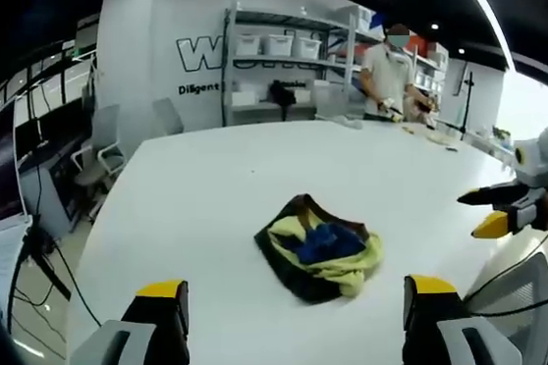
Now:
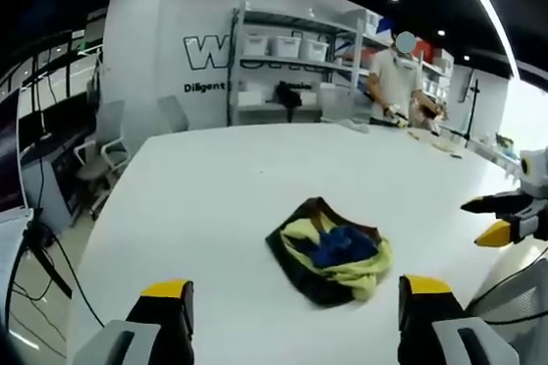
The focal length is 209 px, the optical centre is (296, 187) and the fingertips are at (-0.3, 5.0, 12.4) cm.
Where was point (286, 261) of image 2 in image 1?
[273, 258]
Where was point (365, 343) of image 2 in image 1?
[353, 340]
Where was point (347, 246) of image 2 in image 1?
[332, 242]
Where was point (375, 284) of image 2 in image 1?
[363, 280]
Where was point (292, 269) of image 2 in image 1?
[279, 266]
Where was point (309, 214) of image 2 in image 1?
[297, 211]
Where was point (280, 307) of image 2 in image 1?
[270, 305]
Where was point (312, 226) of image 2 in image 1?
[299, 223]
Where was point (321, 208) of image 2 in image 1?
[309, 205]
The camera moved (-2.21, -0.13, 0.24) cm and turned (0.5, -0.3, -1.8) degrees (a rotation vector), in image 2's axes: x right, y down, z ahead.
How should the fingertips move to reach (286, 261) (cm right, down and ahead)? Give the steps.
In image 1: (273, 258)
Lens distortion: small
With the camera's turn undone = (273, 258) rotated by (-0.5, 0.3, 1.8) degrees = (272, 259)
Shift in x = 272 - 286 = -14 px
Pixels from centre = 272 - 296 = -24 px
Depth = (focal length · move right - pixels from centre · move ahead) / shift = (209 · (-2.21) - (-24) · 0.24) / (-14) = (-461.89 - (-5.76)) / (-14) = -456.13 / (-14) = 32.6 cm
Right of the camera ≈ -1.7 cm
Down from the camera ≈ 12.1 cm
From the fingertips = (right, down, depth) - fingertips = (-1.7, 12.1, 32.6) - (-0.3, 5.0, 12.4) = (-1.4, 7.1, 20.2) cm
Between the fingers? no
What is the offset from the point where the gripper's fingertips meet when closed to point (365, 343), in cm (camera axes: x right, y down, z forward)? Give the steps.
In image 1: (353, 340)
Lens distortion: too large to triangulate
Depth by eye ≈ 20.8 cm
Right of the camera ≈ 9.2 cm
Down from the camera ≈ 20.9 cm
From the fingertips = (right, down, depth) - fingertips = (9.2, 20.9, 20.8) - (-0.3, 5.0, 12.4) = (9.5, 15.9, 8.4) cm
Between the fingers? no
